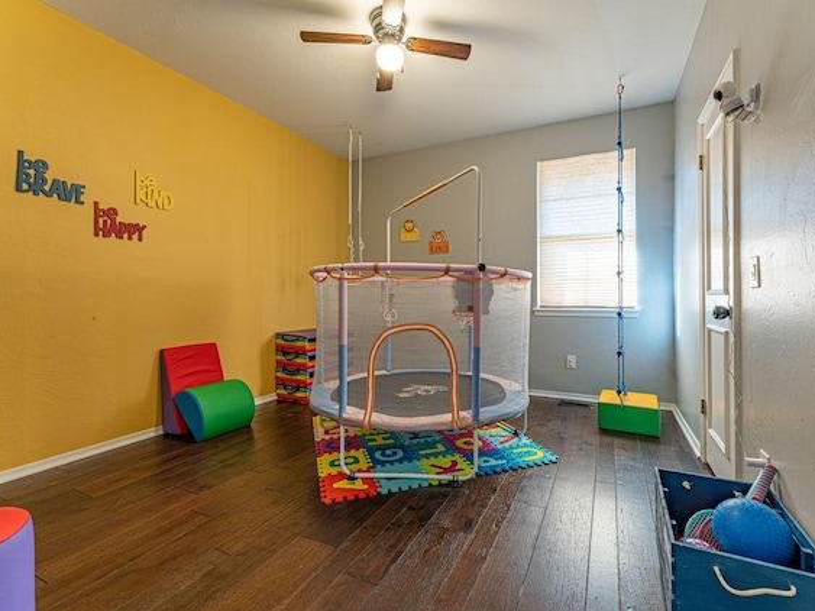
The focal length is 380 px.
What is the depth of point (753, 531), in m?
1.06
